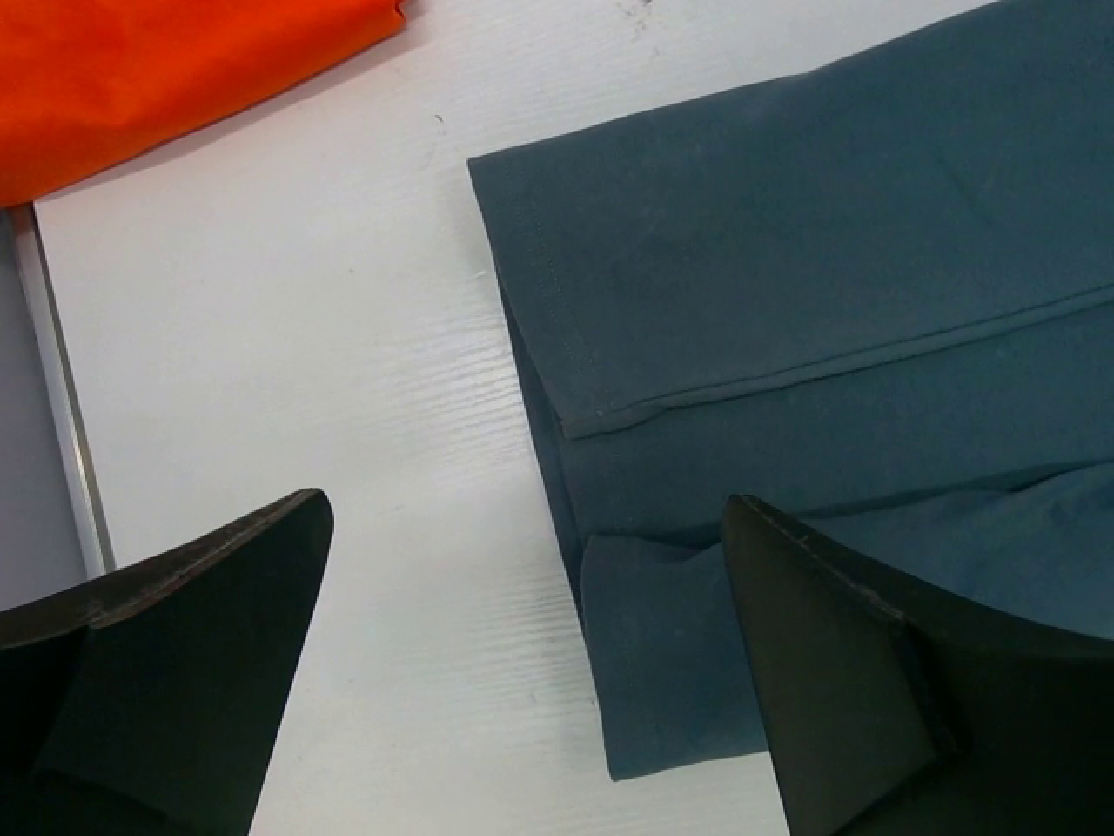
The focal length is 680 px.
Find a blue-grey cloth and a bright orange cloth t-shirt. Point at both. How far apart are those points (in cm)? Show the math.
Blue-grey cloth: pixel (818, 291), depth ~ 25.5 cm
Bright orange cloth t-shirt: pixel (110, 79), depth ~ 27.2 cm
Gap across the image ~ 29.3 cm
Depth gap = 27.2 - 25.5 = 1.7 cm
Distance = sqrt(gap across the image**2 + depth gap**2) = sqrt(29.3**2 + 1.7**2) = 29.3 cm
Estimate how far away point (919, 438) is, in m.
0.256
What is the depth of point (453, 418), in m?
0.286
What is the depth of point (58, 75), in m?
0.273
